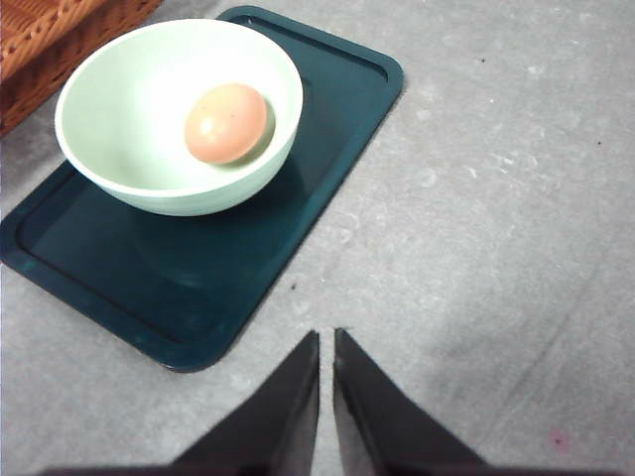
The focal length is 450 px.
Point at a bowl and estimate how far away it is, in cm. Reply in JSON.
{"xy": [126, 101], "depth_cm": 27.5}
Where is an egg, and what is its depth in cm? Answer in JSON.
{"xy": [225, 123], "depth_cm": 26.4}
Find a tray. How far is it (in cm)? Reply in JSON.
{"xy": [175, 285], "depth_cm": 25.6}
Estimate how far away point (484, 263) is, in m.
0.270
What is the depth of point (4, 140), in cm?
30.7
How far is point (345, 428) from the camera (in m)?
0.097
